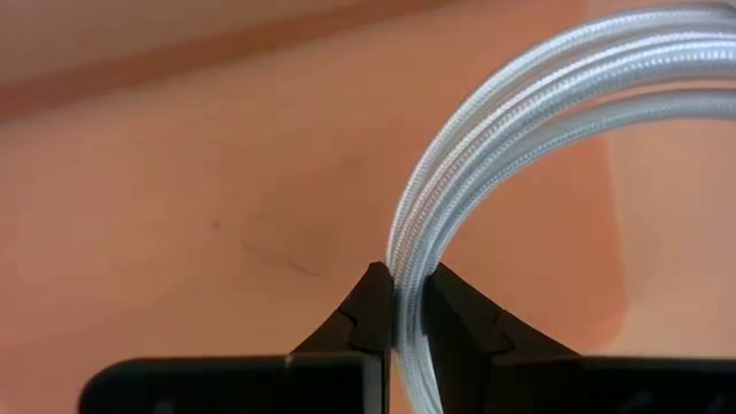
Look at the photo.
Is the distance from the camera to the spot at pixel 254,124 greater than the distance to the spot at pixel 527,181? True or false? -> False.
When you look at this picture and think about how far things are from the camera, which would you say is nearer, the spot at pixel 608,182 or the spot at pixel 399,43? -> The spot at pixel 399,43.
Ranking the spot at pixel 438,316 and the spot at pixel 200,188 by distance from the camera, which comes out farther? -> The spot at pixel 200,188.
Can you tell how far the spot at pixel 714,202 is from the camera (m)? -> About 0.189 metres.
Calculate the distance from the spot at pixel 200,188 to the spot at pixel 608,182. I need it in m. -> About 0.162 metres.
